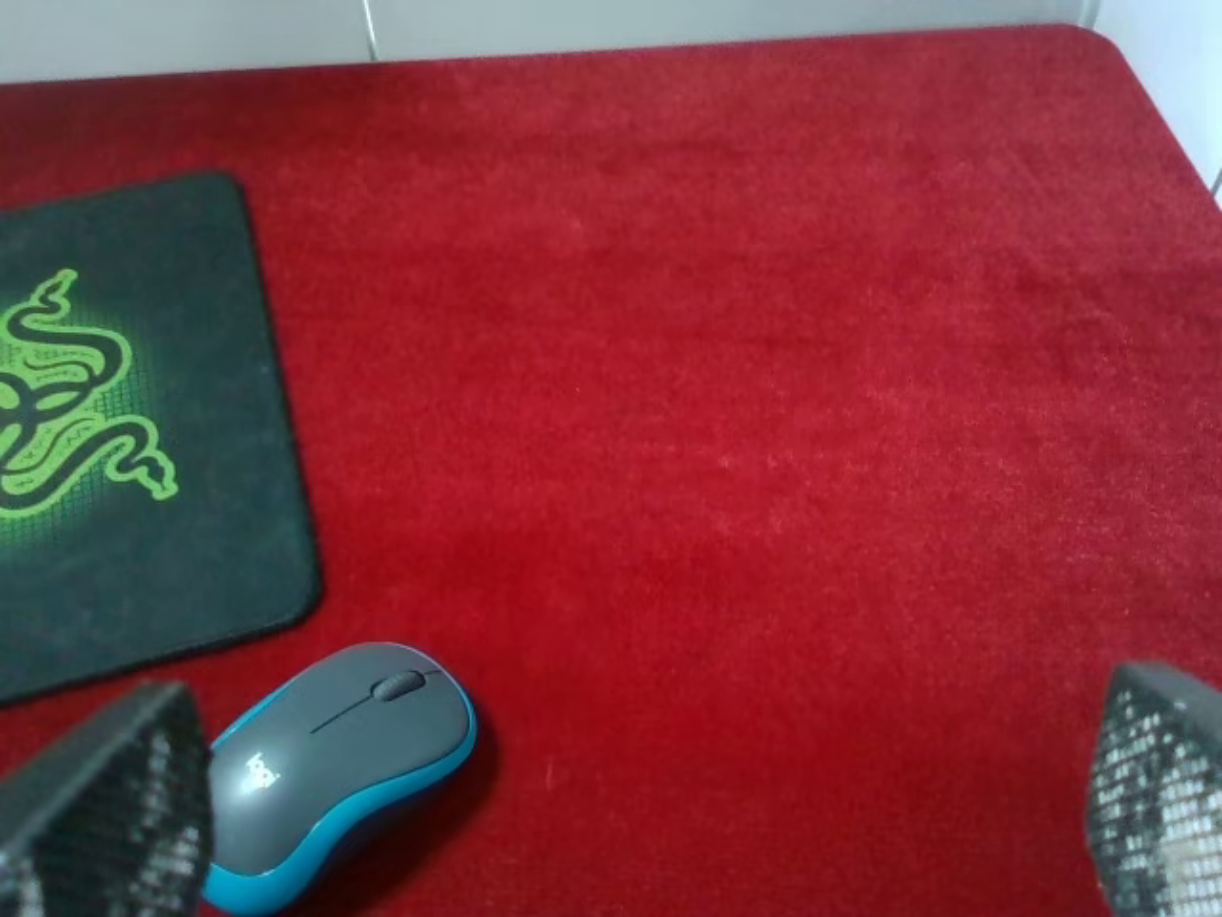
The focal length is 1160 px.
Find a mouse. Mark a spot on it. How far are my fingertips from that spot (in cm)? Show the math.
Where the fingertips would meet: pixel (638, 749), depth ≈ 12.0 cm
Mouse: pixel (350, 744), depth ≈ 35.1 cm
Ahead = object depth - fingertip depth = 35.1 - 12.0 = 23.1 cm
Right of the fingertips ≈ -8.2 cm
Down from the fingertips ≈ 5.6 cm
Total distance = sqrt(ahead^2 + right^2 + down^2) = sqrt(23.1^2 + (-8.2)^2 + 5.6^2) = 25.1 cm
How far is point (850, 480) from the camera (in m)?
0.452
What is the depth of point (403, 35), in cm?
64.2
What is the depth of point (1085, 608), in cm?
41.3
